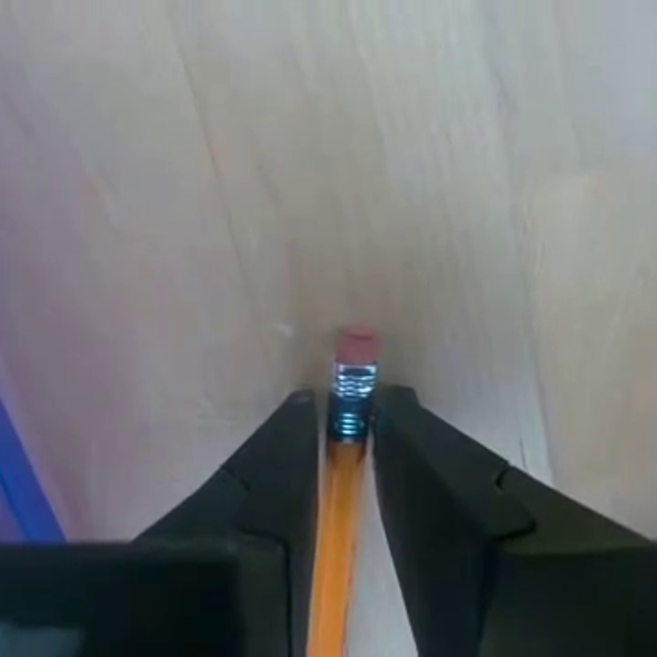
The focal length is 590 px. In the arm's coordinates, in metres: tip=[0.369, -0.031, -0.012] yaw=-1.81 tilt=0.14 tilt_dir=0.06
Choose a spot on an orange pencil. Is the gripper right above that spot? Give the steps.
Orange pencil: pixel (338, 521)
Spot straight below the gripper: (340, 429)
Error right in the picture: about 0.000 m
Error up in the picture: about -0.016 m
Picture right, in the arm's axes = (cos(yaw), sin(yaw)) = (cos(-1.81), sin(-1.81)) = (-0.237, -0.972)
Picture up, in the arm's axes = (-sin(yaw), cos(yaw)) = (0.972, -0.237)
Move = error right * picture right + error up * picture up = 0.000 * (-0.237, -0.972) + (-0.016) * (0.972, -0.237) = (-0.016, 0.004) m
Target = tip + move = (0.369, -0.031) + (-0.016, 0.004) = (0.353, -0.027) m
Distance to move = sqrt((-0.016)^2 + 0.004^2) = 0.016 m
Lined up (within 0.02 m)? 0.016 < 0.02, so yes
